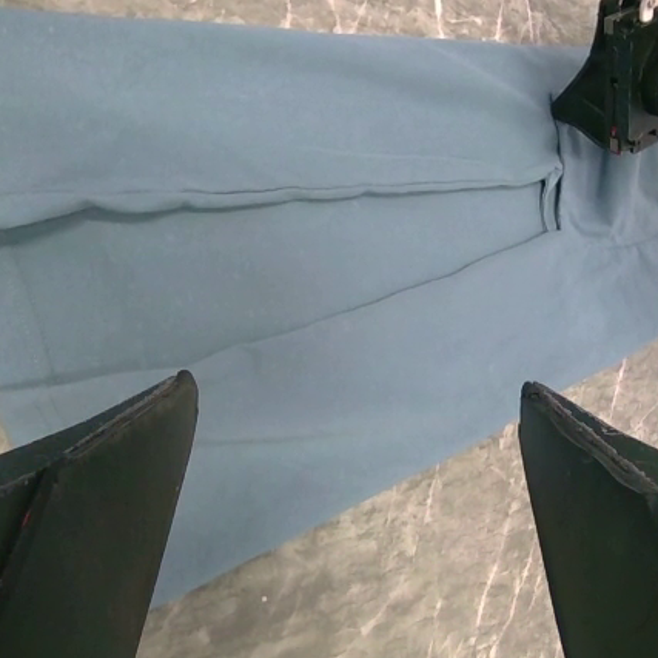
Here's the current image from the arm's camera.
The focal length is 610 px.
Question: find the forward offset of the cloth at pixel [336, 225] from the fingertips along the gripper's axis
(A) 0.20 m
(B) 0.13 m
(C) 0.30 m
(D) 0.46 m
Answer: (A)

Question: Determine if the cloth at pixel [336, 225] is positioned left of the end effector.
(A) No
(B) Yes
Answer: (B)

